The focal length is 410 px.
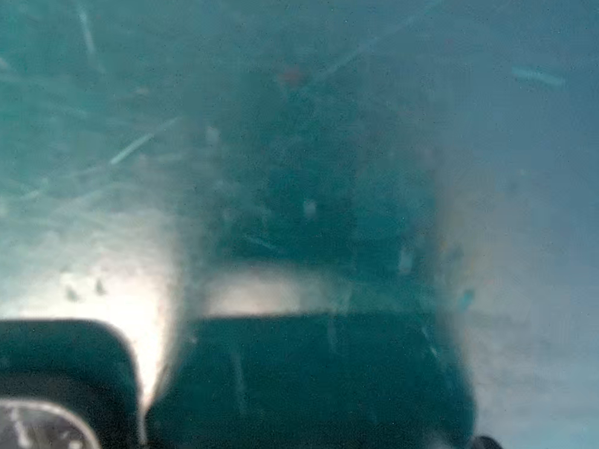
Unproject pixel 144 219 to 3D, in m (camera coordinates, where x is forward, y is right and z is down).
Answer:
(0.079, -0.030, -0.001)

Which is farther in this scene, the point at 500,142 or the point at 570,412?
the point at 570,412

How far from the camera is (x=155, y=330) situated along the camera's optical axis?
0.087 meters

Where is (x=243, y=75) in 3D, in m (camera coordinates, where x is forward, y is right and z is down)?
(0.071, -0.010, -0.024)

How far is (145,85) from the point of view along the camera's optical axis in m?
0.071

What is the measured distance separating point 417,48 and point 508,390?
0.073m

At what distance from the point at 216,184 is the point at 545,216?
64 mm

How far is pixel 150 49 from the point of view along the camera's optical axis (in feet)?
0.227

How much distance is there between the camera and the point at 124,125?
0.240 feet

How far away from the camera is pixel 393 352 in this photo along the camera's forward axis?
88 mm

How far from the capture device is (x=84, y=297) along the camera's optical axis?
84 millimetres

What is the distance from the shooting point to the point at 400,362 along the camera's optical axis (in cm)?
8.9

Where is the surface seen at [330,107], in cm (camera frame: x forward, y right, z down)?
(7.2, 0.6, -1.9)

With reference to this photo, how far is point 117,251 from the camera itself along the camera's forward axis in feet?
0.266

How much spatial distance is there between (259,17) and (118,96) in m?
0.028

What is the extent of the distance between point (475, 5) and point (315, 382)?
0.246 ft

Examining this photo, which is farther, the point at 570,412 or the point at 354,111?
the point at 570,412

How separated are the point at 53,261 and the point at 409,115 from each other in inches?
2.90

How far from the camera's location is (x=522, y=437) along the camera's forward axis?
0.097 metres
